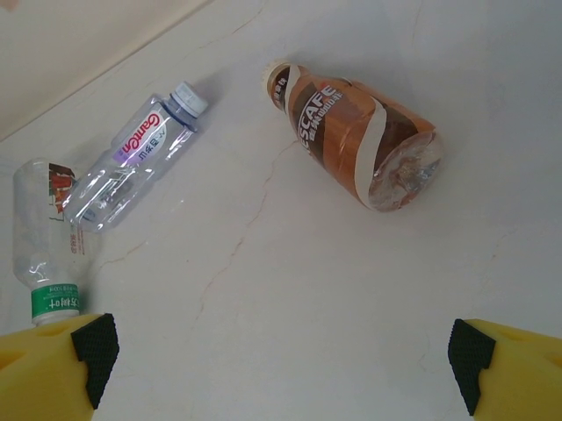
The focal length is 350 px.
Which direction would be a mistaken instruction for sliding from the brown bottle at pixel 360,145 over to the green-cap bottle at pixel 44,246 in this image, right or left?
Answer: right
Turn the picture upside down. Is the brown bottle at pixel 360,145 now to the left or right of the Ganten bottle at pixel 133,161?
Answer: left
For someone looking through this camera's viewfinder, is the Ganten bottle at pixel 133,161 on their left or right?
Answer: left
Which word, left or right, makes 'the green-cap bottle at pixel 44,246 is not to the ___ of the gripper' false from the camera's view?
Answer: left
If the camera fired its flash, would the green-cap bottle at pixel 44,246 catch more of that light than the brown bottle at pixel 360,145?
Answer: no
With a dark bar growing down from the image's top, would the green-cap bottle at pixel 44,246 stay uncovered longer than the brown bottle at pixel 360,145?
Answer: yes
